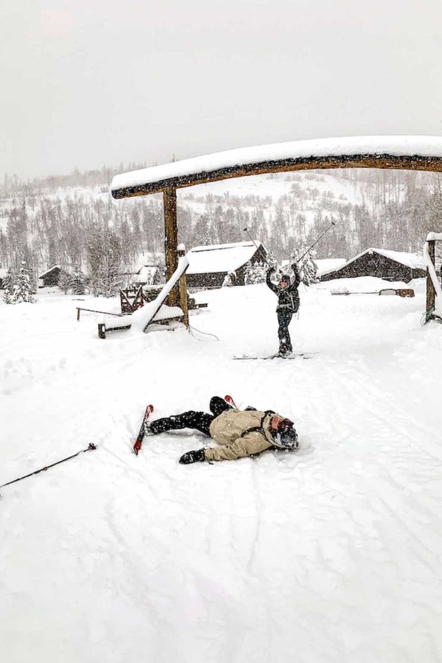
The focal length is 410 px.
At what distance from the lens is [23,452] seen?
3.76 meters

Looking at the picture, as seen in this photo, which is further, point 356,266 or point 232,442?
point 356,266

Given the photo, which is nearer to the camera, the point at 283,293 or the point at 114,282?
the point at 283,293

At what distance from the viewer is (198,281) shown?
149 feet

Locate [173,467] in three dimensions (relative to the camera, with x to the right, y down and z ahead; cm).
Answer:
(-43, 123, 368)

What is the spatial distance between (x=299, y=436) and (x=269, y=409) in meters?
0.99

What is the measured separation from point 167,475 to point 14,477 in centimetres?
124

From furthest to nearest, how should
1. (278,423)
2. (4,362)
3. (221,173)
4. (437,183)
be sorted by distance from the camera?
1. (437,183)
2. (221,173)
3. (4,362)
4. (278,423)

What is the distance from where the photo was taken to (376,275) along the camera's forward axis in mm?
41722

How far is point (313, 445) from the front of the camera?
4.04 metres

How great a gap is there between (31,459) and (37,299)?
5146 cm

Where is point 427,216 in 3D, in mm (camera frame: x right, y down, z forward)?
(16499, -9221, 32556)

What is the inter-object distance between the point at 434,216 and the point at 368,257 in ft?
55.0

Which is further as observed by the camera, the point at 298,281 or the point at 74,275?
the point at 74,275

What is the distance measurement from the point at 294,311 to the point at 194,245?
72979mm

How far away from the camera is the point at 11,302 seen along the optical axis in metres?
44.7

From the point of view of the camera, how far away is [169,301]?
10.2 meters

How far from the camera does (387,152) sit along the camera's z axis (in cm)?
770

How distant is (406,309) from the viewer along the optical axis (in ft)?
58.9

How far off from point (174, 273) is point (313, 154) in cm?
403

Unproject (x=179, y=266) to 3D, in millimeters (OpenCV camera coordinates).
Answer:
(-975, -1529, 9609)

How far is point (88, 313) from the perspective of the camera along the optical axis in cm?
2169

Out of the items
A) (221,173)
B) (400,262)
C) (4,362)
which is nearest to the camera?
(4,362)
